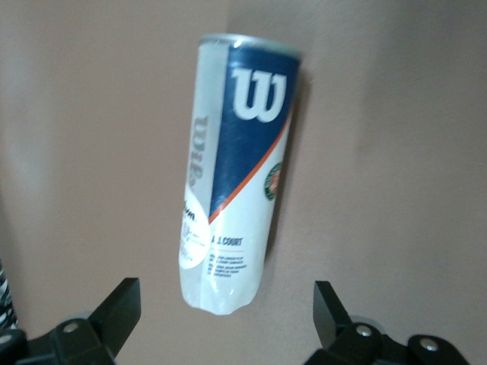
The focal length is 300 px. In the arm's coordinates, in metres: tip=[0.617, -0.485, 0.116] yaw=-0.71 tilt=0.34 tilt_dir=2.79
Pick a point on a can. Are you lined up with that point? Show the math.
Can: at (246, 74)
Where the gripper would land: (264, 243)
Gap right in the picture ~ -0.002 m
Gap up in the picture ~ 0.125 m
Picture right, in the arm's axes = (cos(yaw), sin(yaw)) = (cos(-0.71), sin(-0.71)) = (0.758, -0.652)
Picture up, in the arm's axes = (-sin(yaw), cos(yaw)) = (0.652, 0.758)
Move = gap right * picture right + gap up * picture up = -0.002 * (0.758, -0.652) + 0.125 * (0.652, 0.758) = (0.080, 0.096) m
New position = tip + move = (0.617, -0.485) + (0.080, 0.096) = (0.697, -0.389) m
Distance to move = sqrt(0.080**2 + 0.096**2) = 0.125 m
Lined up (within 0.02 m)? 0.125 >= 0.02, so no
